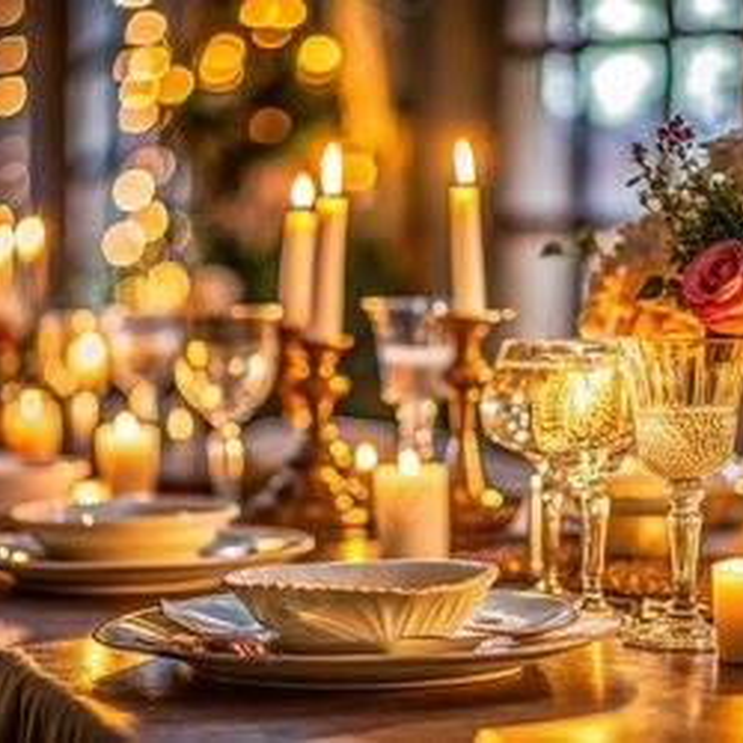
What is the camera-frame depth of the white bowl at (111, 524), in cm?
211.3
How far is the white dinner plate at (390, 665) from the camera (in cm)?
151.0
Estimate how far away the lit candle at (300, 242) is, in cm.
268.8
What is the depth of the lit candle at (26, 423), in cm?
363.7
